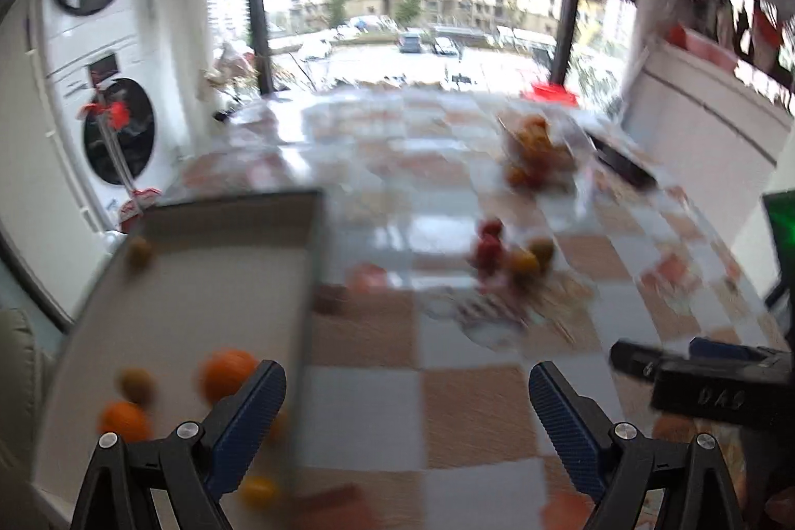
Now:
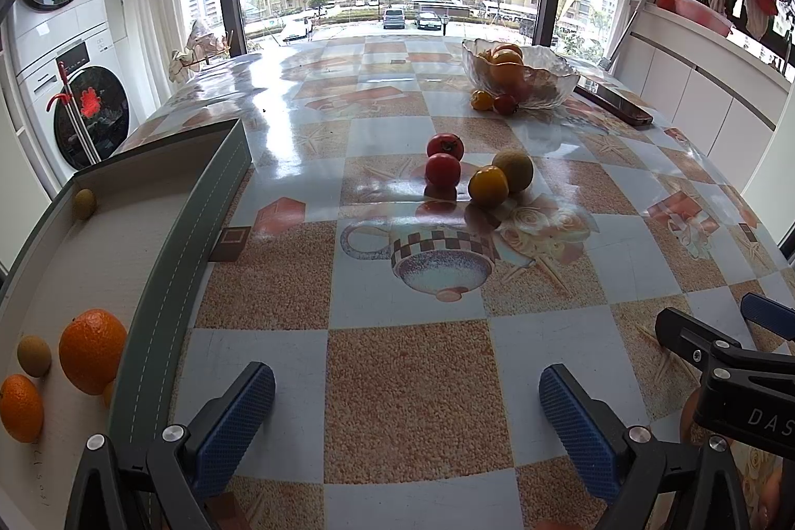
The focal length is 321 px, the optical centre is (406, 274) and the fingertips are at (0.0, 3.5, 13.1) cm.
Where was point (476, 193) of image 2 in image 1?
[515, 271]
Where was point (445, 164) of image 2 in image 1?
[494, 248]
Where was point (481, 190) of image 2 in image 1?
[519, 270]
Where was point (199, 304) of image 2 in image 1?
[313, 347]
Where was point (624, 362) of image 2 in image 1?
[612, 393]
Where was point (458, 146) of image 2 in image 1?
[502, 230]
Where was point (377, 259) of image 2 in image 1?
[447, 319]
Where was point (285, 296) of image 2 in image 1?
[380, 343]
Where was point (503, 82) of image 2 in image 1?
[533, 160]
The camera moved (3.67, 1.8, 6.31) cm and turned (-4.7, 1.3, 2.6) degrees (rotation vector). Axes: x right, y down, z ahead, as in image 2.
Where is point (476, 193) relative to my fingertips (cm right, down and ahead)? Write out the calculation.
Same point in image 1: (515, 271)
Lens distortion: small
Corrected for the turn = (515, 271) rotated by (4.7, -1.3, -2.6) degrees = (507, 240)
Parallax in y = 240 - 193 = 47 px
Pixels from centre = 240 - 274 = -34 px
Depth = (focal length * move down - pixels from centre * move ahead) / parallax = (321 * 1.8 - (-34) * 6.31) / 47 = (577.8 - (-214.54)) / 47 = 792.34 / 47 = 16.9 cm
Right of the camera ~ 3.8 cm
Down from the camera ~ -4.4 cm
From the fingertips = (right, down, depth) - fingertips = (3.8, -4.4, 16.9) - (0.0, 3.5, 13.1) = (3.8, -7.9, 3.8) cm
Would the fingertips close on that exact spot? no
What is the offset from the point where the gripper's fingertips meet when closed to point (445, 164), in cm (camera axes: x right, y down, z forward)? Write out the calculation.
Same point in image 1: (494, 248)
Lens distortion: small
Corrected for the turn = (494, 248) rotated by (4.7, -1.3, -2.6) degrees = (485, 218)
Parallax in y = 218 - 164 = 54 px
Pixels from centre = 218 - 274 = -56 px
Depth = (focal length * move down - pixels from centre * move ahead) / parallax = (321 * 1.8 - (-56) * 6.31) / 54 = (577.8 - (-353.36)) / 54 = 931.16 / 54 = 17.2 cm
Right of the camera ~ 2.1 cm
Down from the camera ~ -6.1 cm
From the fingertips = (right, down, depth) - fingertips = (2.1, -6.1, 17.2) - (0.0, 3.5, 13.1) = (2.1, -9.6, 4.1) cm
Would the fingertips close on that exact spot? no
